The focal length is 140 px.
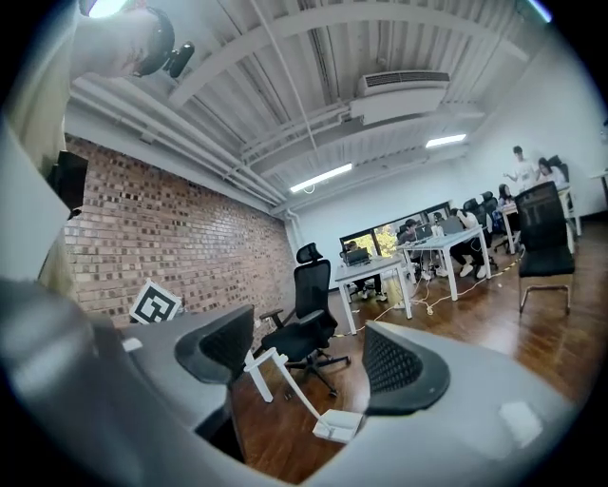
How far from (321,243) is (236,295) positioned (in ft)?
8.558

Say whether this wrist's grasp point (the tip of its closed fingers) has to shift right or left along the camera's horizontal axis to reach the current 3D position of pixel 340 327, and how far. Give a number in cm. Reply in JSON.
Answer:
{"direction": "right", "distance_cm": 50.5}

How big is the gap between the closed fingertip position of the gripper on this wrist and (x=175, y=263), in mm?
1523

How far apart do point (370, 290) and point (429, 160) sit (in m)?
3.404

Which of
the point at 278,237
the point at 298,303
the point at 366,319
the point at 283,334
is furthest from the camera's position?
the point at 278,237

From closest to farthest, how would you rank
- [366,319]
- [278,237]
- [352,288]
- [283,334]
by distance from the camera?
[283,334], [366,319], [352,288], [278,237]

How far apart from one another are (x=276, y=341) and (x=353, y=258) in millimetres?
1734

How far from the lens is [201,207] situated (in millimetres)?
1531

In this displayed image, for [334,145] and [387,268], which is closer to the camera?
[387,268]

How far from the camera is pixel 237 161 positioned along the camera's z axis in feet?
5.462

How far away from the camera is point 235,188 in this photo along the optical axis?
2.299 m

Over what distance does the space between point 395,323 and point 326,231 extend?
2736mm

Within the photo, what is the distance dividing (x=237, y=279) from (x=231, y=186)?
1.532 m

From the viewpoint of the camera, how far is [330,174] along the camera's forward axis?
2368mm

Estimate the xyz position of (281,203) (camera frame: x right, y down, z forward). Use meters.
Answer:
(-0.566, -0.866, 3.377)

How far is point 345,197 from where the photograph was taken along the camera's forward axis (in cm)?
368.8

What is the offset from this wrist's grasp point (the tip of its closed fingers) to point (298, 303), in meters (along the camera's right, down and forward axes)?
(-0.056, 0.595, 1.249)

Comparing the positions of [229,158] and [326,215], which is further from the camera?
[326,215]

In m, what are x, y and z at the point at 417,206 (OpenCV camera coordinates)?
(2.990, -0.853, 3.202)

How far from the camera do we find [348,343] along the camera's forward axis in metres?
1.378

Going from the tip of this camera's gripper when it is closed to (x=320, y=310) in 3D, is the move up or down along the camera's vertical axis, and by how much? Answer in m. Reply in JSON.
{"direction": "down", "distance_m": 0.451}

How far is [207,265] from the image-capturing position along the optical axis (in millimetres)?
1394

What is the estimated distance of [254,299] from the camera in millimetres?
1927

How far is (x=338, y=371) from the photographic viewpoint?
100.2cm

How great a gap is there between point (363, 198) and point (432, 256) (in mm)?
2167

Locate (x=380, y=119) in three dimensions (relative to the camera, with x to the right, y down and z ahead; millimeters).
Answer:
(1078, -1711, 1558)

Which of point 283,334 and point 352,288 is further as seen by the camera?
point 352,288
